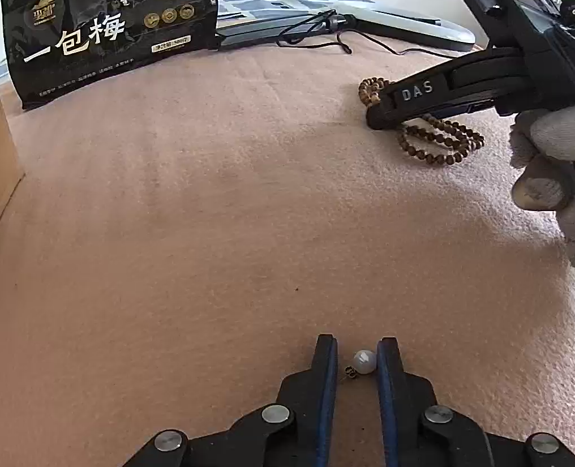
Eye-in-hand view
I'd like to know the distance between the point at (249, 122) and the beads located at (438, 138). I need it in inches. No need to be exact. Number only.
5
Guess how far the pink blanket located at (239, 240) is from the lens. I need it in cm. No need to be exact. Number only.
16
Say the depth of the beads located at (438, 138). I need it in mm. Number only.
217
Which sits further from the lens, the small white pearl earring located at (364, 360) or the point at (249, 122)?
point at (249, 122)
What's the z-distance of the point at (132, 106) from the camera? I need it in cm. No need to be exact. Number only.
25
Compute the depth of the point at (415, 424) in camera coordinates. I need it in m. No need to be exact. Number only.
0.07
